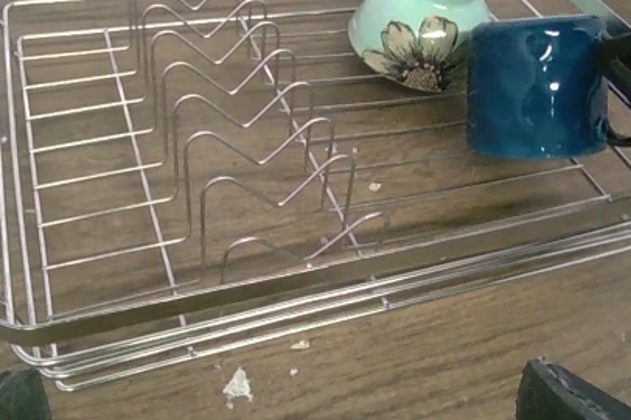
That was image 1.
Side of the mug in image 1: right.
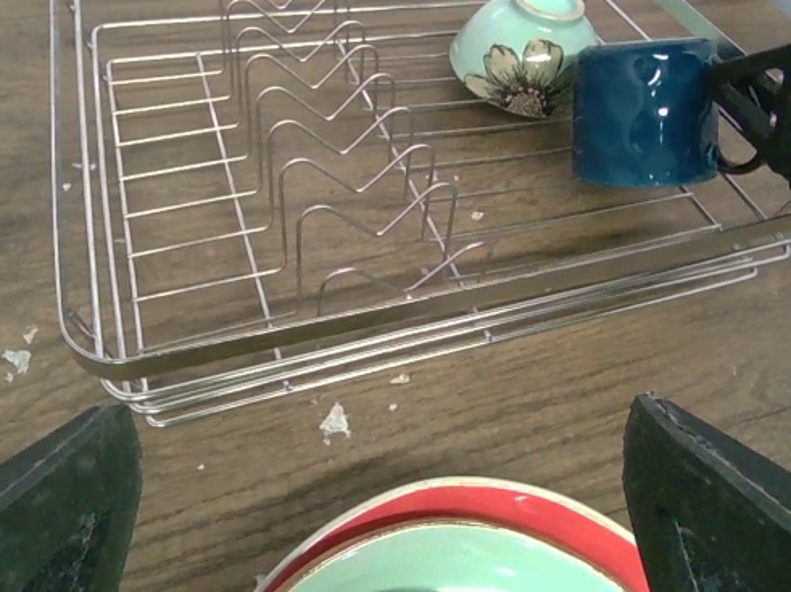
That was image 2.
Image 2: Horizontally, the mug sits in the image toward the right.
